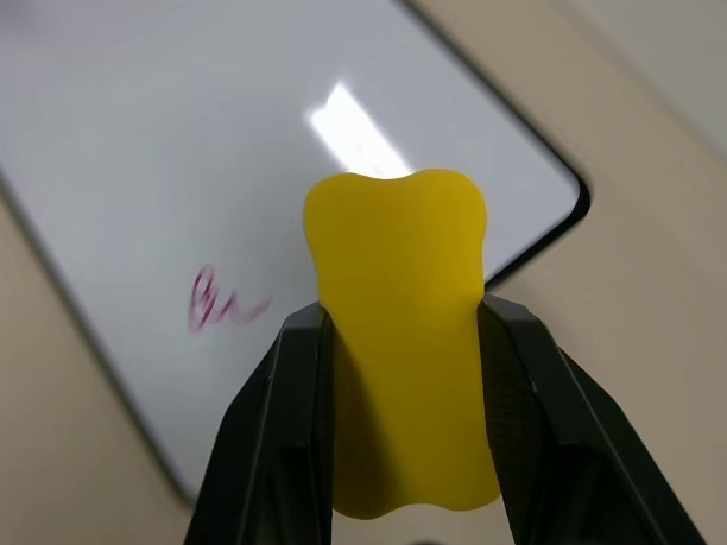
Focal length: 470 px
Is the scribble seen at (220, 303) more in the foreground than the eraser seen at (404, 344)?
No
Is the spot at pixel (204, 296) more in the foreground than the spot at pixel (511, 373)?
No
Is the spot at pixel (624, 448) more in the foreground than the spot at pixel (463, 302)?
Yes
